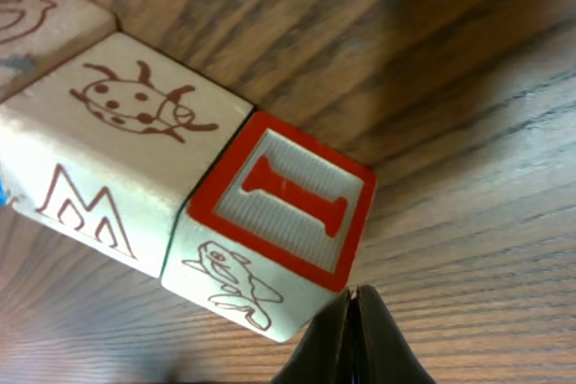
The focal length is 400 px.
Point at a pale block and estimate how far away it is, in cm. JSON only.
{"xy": [112, 133], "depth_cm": 6.7}
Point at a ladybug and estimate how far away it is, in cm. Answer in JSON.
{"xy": [128, 105], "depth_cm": 7.2}
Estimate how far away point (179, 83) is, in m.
0.079
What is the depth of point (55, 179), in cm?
6.8
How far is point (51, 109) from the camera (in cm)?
6.5
